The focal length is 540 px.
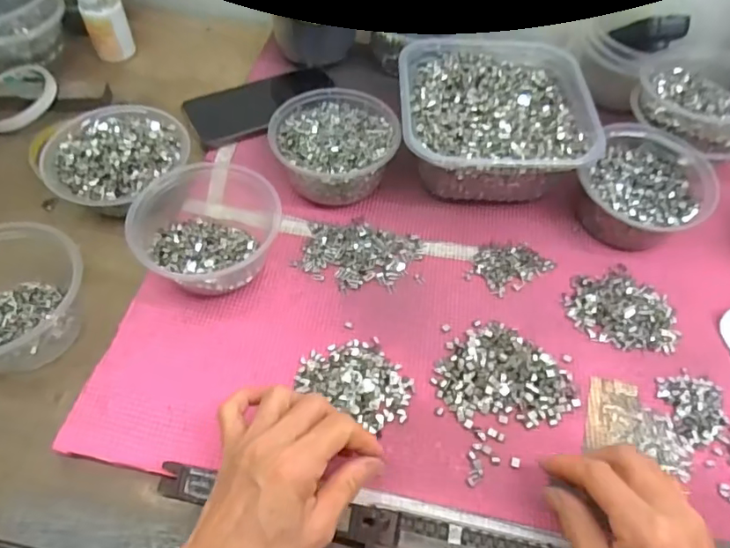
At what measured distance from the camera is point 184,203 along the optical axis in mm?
498

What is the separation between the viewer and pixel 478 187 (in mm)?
484

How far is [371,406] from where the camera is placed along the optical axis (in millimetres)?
395

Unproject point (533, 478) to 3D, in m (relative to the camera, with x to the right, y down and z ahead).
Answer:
(0.115, 0.139, 0.371)

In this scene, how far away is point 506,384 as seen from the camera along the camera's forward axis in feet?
1.33

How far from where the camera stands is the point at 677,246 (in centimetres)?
49.4

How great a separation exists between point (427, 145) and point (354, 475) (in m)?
0.28

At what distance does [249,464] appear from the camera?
0.994 feet

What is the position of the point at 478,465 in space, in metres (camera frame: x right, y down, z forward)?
(0.078, 0.132, 0.374)

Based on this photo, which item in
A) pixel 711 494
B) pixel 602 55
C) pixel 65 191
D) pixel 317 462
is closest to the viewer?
pixel 317 462

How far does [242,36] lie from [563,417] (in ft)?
1.82

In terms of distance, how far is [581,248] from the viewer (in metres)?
0.49

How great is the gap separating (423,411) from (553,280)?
0.550 ft

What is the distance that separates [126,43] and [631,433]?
2.109ft

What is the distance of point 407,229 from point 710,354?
266 mm

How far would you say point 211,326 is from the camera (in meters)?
0.43

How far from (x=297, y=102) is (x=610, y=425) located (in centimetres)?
37.9

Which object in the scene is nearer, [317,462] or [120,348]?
[317,462]

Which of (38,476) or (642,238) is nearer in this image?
(38,476)

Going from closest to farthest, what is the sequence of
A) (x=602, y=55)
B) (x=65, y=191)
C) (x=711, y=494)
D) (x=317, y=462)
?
(x=317, y=462) → (x=711, y=494) → (x=65, y=191) → (x=602, y=55)

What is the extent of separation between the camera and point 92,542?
35.0 cm

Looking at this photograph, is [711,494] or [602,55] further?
[602,55]

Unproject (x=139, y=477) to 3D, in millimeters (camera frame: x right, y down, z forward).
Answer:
(-154, 140, 373)
